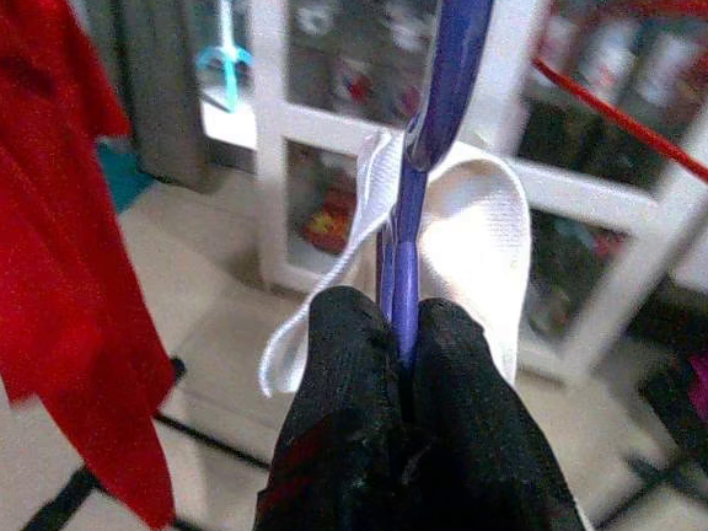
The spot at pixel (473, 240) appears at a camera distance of 0.136 meters.
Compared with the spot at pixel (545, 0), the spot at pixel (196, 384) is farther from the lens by 0.321 meters.
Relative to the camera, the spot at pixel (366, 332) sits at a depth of 0.079 meters.
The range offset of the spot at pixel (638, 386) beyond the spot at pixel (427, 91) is 0.887 meters.
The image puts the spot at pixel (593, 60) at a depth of 0.633 meters.
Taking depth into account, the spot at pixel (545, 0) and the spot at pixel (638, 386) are 0.739 meters apart.
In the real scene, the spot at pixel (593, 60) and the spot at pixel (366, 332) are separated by 0.688 meters, point to point.
